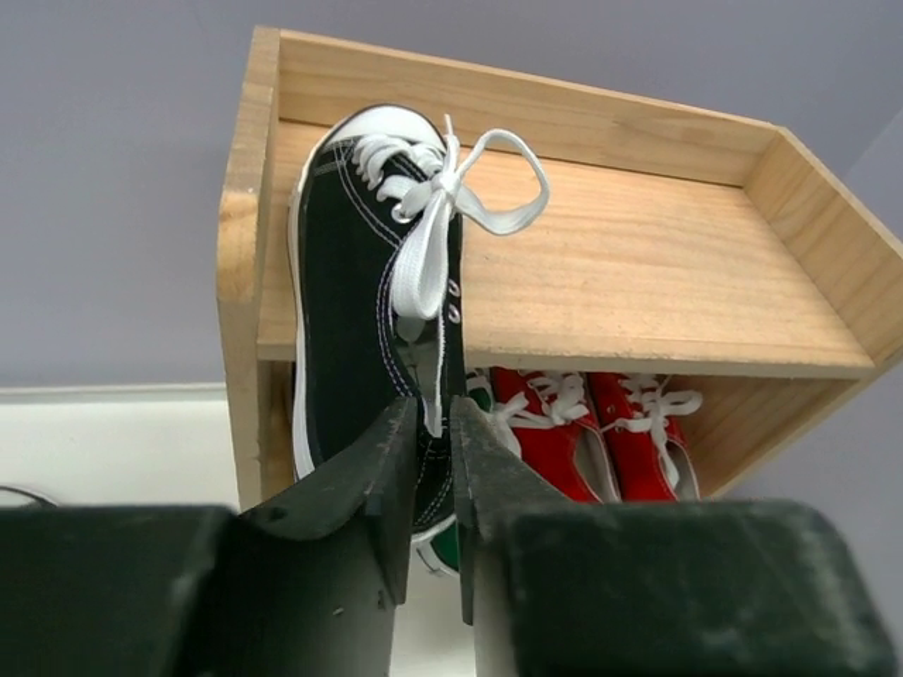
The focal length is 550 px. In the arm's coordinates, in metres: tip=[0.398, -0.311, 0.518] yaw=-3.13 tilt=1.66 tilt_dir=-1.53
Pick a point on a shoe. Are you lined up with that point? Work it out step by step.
Shoe: at (644, 436)
Spot straight below the gripper: (383, 533)
Offset right in the image ≈ 0.226 m
Offset up in the image ≈ 0.173 m
Image right, in the arm's axes = (cos(yaw), sin(yaw)) = (cos(-3.13), sin(-3.13)) = (-1.000, -0.012)
Image up, in the arm's axes = (-sin(yaw), cos(yaw)) = (0.012, -1.000)
Move = offset right * image right + offset up * image up = 0.226 * (-1.000, -0.012) + 0.173 * (0.012, -1.000) = (-0.224, -0.176) m
Goal = tip + move = (0.398, -0.311) + (-0.224, -0.176) = (0.174, -0.487) m
Distance to move = sqrt((-0.224)^2 + (-0.176)^2) = 0.285 m
Lined up (within 0.02 m)? 0.285 >= 0.02, so no
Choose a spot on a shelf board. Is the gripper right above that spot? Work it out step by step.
Shelf board: at (644, 271)
Spot straight below the gripper: (383, 533)
Offset right in the image ≈ 0.144 m
Offset up in the image ≈ 0.181 m
Image right, in the arm's axes = (cos(yaw), sin(yaw)) = (cos(-3.13), sin(-3.13)) = (-1.000, -0.012)
Image up, in the arm's axes = (-sin(yaw), cos(yaw)) = (0.012, -1.000)
Move = offset right * image right + offset up * image up = 0.144 * (-1.000, -0.012) + 0.181 * (0.012, -1.000) = (-0.142, -0.183) m
Goal = tip + move = (0.398, -0.311) + (-0.142, -0.183) = (0.256, -0.494) m
Distance to move = sqrt((-0.142)^2 + (-0.183)^2) = 0.232 m
Lined up (within 0.02 m)? 0.232 >= 0.02, so no
